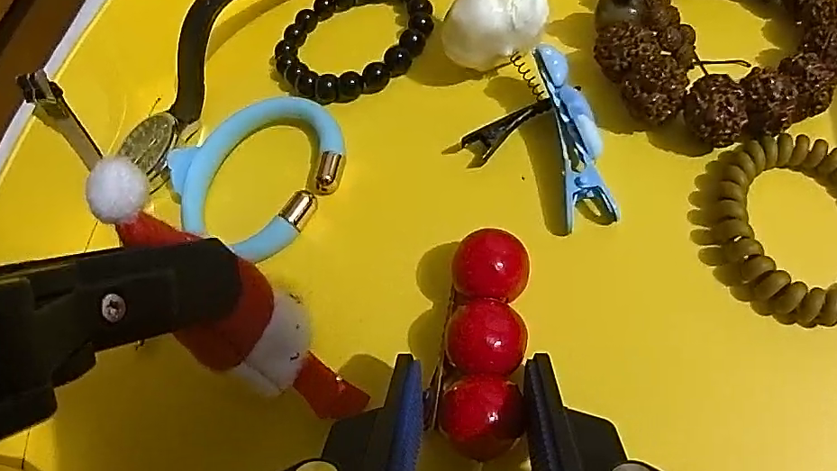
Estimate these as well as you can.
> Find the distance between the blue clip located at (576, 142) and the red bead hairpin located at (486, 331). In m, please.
approximately 0.059 meters
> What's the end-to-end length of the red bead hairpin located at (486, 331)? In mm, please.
approximately 55 millimeters
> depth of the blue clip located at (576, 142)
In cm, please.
approximately 14.8 centimeters
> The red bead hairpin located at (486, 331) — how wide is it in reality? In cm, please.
approximately 1.9 centimeters
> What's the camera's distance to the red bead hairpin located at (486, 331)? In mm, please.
approximately 122 millimeters
